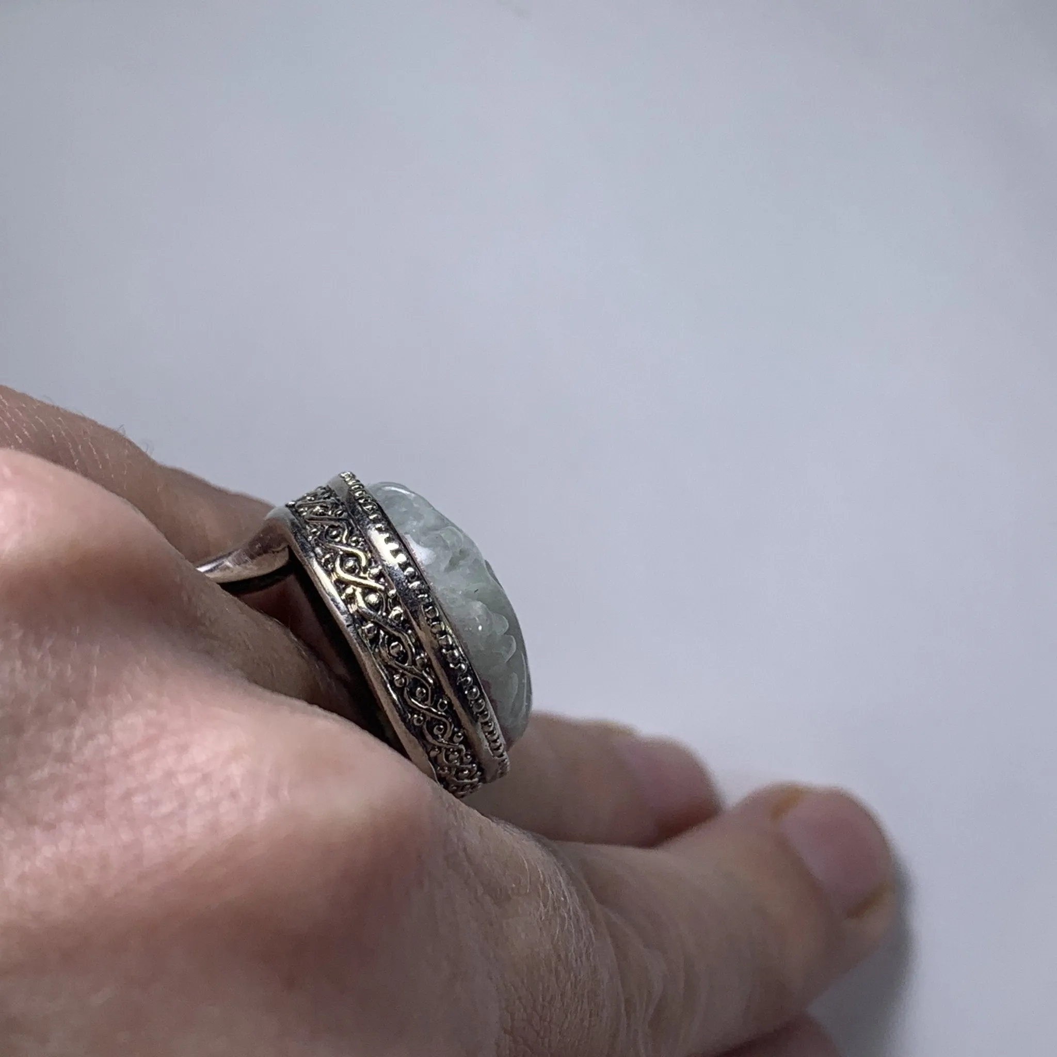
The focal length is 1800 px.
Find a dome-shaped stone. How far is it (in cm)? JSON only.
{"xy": [467, 602], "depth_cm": 13.9}
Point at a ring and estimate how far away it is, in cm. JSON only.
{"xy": [404, 620], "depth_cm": 13.6}
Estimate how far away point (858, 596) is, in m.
0.181
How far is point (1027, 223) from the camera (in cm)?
17.8
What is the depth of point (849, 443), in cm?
18.5
